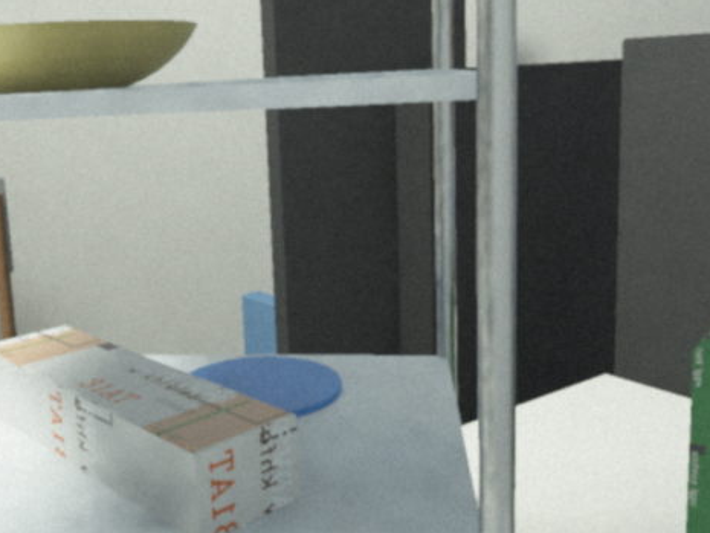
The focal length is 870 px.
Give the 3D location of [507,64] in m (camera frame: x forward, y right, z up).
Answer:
(0.242, 0.041, 0.055)

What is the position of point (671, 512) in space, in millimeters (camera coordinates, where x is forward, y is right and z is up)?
(682, 229, -179)

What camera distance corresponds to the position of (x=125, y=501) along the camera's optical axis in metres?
0.342

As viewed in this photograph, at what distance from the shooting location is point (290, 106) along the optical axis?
0.824ft

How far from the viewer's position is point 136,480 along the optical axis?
334 mm

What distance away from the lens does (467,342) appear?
2.094 meters

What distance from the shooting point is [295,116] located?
1.849 meters

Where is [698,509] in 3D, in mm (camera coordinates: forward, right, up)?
(402, 146, -104)

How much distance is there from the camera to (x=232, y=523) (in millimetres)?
320

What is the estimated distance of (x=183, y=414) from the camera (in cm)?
33.6

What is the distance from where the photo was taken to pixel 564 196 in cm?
223.7

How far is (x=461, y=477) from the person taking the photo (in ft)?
1.193
